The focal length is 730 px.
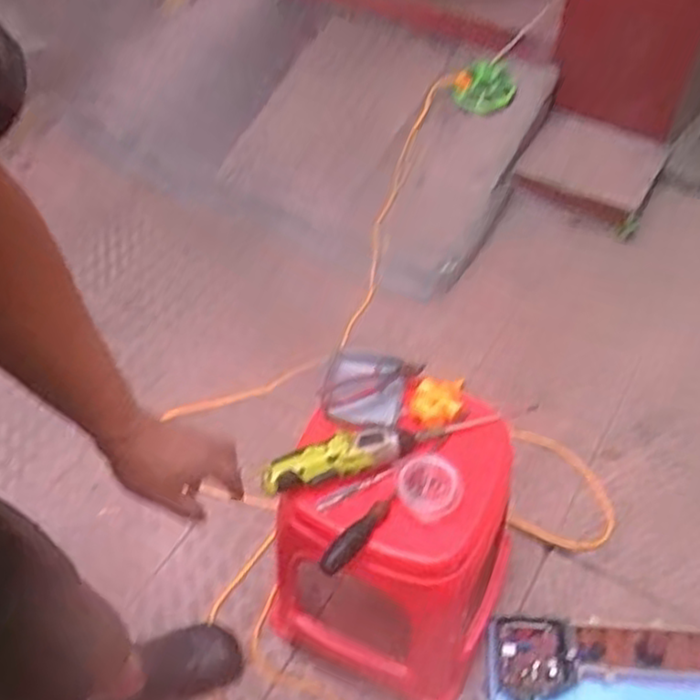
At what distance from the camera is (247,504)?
1486 mm

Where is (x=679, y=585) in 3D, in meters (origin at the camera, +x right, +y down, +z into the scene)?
(0.648, 0.463, 1.431)

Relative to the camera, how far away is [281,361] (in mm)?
1887

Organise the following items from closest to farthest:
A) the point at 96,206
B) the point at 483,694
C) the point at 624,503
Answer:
the point at 483,694 → the point at 624,503 → the point at 96,206

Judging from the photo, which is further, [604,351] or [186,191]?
[186,191]

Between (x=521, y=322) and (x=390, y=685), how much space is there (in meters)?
0.904

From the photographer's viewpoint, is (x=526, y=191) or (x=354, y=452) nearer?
(x=354, y=452)

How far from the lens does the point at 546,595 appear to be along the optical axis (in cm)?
136.9

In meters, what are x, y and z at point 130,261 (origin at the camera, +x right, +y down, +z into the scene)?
(-0.629, -0.252, 2.083)

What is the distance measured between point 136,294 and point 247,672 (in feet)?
3.563

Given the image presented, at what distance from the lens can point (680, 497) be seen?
1.522 metres

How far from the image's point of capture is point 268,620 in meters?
1.388

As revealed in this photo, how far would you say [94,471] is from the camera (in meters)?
1.613

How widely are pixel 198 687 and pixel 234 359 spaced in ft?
2.756

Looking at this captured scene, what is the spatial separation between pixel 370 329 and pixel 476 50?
84.1 cm

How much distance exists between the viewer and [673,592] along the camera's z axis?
4.673 ft

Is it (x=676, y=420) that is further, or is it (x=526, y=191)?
(x=526, y=191)

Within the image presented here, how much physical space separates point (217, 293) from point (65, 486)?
67.2 cm

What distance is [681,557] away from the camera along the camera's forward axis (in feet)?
4.777

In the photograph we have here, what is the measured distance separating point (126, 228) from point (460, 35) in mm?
1101

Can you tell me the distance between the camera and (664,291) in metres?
1.873

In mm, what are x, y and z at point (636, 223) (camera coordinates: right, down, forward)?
(781, -345, 1986)

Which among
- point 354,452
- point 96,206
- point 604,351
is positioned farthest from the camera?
point 96,206
